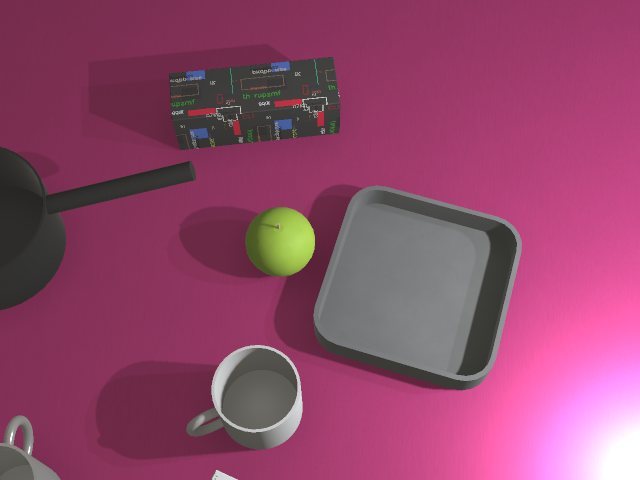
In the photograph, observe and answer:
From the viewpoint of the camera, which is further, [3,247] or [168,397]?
[3,247]

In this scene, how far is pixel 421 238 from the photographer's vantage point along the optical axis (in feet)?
3.501

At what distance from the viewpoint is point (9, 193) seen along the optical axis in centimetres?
109.4

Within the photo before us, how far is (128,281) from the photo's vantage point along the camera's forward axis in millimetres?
1050

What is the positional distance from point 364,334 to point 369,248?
4.22 inches

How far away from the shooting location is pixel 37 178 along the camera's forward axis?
1004mm

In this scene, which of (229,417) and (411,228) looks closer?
(229,417)

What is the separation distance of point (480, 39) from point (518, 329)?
40.5 centimetres

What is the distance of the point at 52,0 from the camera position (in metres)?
1.222

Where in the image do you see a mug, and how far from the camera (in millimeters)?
[14,459], 930 millimeters

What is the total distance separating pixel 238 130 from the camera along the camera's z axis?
3.597ft

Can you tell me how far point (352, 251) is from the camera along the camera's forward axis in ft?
3.479

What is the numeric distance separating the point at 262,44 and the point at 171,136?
180 millimetres

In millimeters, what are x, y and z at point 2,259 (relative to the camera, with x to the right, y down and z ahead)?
(-374, 23, 1058)

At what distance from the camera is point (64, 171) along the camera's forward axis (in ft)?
3.645

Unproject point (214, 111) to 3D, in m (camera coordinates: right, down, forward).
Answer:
(-0.125, -0.152, 1.064)

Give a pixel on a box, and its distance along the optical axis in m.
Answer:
(255, 103), 1.068 m

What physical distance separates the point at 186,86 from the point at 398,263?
0.331 metres

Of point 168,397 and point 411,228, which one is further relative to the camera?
point 411,228
